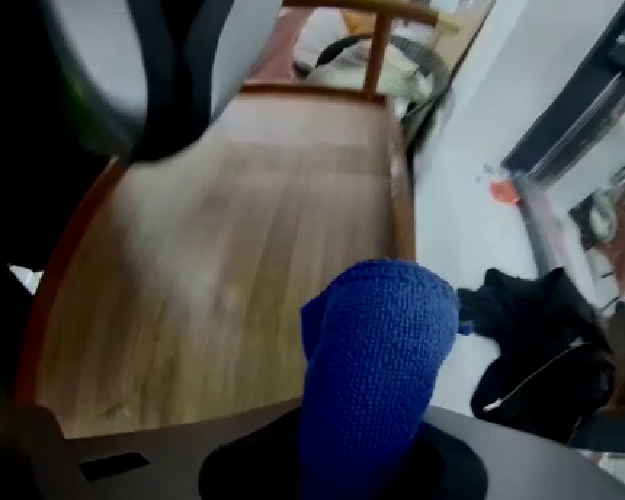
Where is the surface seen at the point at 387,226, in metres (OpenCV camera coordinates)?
(0.053, -0.018, 0.152)

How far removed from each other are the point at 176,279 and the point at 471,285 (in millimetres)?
546

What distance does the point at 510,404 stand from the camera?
0.799 ft

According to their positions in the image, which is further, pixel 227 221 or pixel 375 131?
pixel 375 131

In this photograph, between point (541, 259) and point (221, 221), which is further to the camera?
point (541, 259)

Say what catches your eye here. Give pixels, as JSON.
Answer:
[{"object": "cloth", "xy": [375, 353]}]

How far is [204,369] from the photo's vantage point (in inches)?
4.20

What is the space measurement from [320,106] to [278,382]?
11.35 inches

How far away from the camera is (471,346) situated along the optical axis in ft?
1.15

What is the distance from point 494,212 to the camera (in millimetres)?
562

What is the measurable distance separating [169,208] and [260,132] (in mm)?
118

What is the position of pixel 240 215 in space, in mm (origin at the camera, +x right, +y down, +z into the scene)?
(-53, -26, 164)

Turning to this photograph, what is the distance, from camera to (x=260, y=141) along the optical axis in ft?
0.71

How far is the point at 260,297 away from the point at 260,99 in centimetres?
26.8

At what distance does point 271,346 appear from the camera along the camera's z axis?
11.2 cm

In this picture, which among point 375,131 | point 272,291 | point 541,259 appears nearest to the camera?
point 272,291

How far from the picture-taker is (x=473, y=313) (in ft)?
1.20

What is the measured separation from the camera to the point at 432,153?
83.3cm
